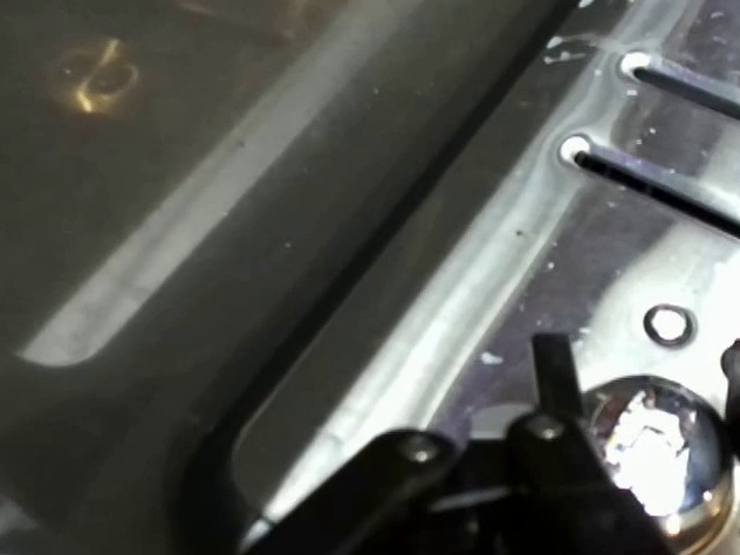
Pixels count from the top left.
Tell me the depth offset from pixel (103, 185) to pixel (233, 388).
44 millimeters
which is deeper pixel (138, 232) or pixel (485, 116)
pixel (485, 116)
Estimate the distance between the camera and pixel (47, 392).
180 millimeters
how far is pixel (310, 535) from pixel (103, 185) in real life
93 millimeters
Need the farther of pixel (310, 535) and pixel (682, 247) from the camera.
pixel (682, 247)
